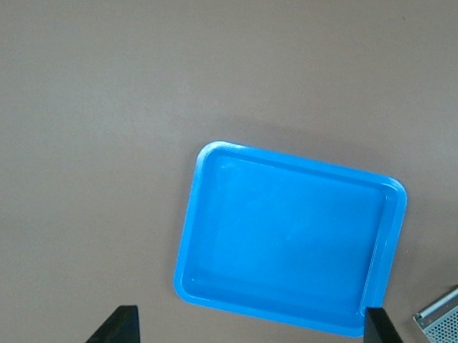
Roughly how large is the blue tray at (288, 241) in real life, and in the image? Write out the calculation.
Real size ≈ 33.3 cm
Edges: (185, 218), (392, 261)
Size in pixels = √((392 - 185)² + (261 - 218)²) = 211 px
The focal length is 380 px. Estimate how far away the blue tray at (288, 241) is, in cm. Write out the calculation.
Depth = focal length × real size / size in pixels = 380 × 33.3 / 211 = 60.0 cm
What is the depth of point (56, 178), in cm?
62.0
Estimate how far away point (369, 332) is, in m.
0.141
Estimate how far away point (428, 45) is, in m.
0.612
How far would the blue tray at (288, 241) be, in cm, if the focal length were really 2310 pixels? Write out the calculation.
Depth = focal length × real size / size in pixels = 2310 × 33.3 / 211 = 364.6 cm
